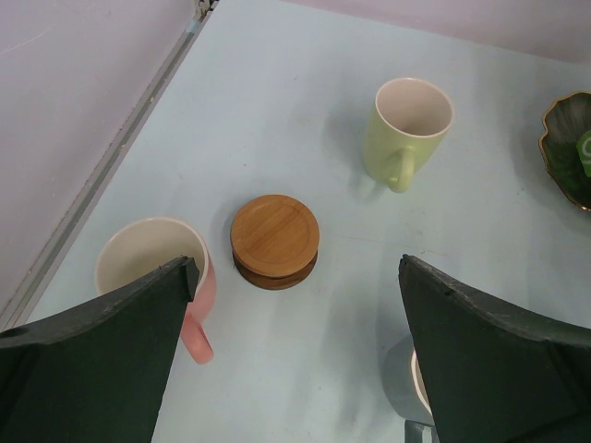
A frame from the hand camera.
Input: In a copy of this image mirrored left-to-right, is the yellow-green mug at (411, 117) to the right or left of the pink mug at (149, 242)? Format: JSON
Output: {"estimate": "left"}
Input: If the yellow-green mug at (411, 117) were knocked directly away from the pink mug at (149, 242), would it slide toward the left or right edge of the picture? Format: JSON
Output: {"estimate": "right"}
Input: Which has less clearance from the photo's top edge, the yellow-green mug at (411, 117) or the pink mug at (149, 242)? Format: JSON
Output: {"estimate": "the yellow-green mug"}
